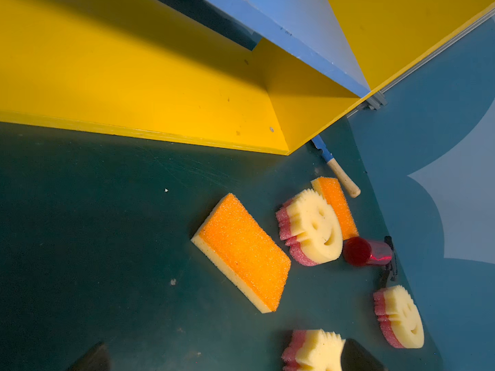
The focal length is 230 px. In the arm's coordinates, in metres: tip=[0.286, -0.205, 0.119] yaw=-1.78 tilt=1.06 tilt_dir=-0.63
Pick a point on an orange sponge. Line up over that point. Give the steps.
Orange sponge: pixel (231, 238)
Where the gripper would land: (135, 348)
Gap right in the image ≈ 0.076 m
Gap up in the image ≈ 0.093 m
Image right, in the arm's axes = (cos(yaw), sin(yaw)) = (cos(-1.78), sin(-1.78)) = (-0.208, -0.978)
Image up, in the arm's axes = (-sin(yaw), cos(yaw)) = (0.978, -0.208)
Move = gap right × image right + gap up × image up = 0.076 × (-0.208, -0.978) + 0.093 × (0.978, -0.208) = (0.075, -0.094) m
Goal = tip + move = (0.286, -0.205) + (0.075, -0.094) = (0.361, -0.299) m
Distance to move = √(0.075² + (-0.094)²) = 0.120 m
Lined up before moving (within 0.02 m)? 0.120 ≥ 0.02, so no
